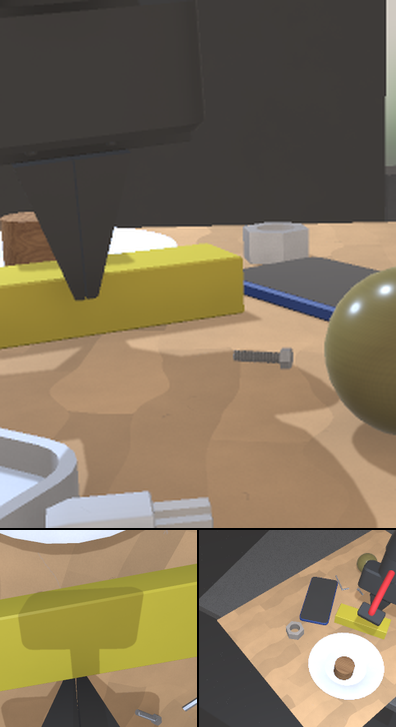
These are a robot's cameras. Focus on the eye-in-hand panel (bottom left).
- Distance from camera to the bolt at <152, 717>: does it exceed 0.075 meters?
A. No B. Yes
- B. Yes
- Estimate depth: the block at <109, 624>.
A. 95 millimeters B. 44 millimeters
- A. 95 millimeters
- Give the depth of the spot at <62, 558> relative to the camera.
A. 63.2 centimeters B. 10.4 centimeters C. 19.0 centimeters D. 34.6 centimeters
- B. 10.4 centimeters
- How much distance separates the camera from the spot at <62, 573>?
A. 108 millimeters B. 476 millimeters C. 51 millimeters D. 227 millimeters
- A. 108 millimeters
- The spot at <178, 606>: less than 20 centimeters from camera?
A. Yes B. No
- A. Yes
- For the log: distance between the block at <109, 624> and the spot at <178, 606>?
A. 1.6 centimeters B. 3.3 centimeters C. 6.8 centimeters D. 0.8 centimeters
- B. 3.3 centimeters
